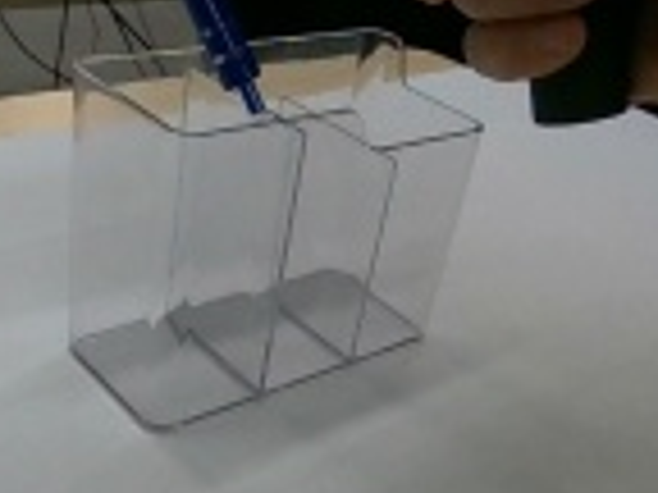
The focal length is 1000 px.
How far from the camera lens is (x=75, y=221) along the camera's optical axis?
31.2 cm

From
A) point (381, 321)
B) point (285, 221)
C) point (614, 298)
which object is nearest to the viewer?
point (285, 221)

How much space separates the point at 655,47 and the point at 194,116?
143mm

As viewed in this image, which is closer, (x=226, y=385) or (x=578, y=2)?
(x=578, y=2)

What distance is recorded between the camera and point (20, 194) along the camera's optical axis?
0.436 m

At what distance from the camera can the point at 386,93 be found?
1.221ft

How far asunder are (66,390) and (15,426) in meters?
0.024

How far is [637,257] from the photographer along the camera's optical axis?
1.585 ft

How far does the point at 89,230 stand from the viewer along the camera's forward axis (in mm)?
309

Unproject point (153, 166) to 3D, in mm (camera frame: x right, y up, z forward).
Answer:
(-48, 21, 272)

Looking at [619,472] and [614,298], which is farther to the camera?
[614,298]

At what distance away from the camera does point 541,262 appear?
0.461m

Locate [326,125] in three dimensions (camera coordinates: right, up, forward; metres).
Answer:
(-0.001, 0.034, 0.290)

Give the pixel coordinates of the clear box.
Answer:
(276, 216)

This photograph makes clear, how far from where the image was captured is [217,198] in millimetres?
276

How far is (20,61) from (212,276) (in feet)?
6.756

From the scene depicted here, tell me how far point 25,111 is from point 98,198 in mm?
300

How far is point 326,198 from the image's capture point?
0.306m
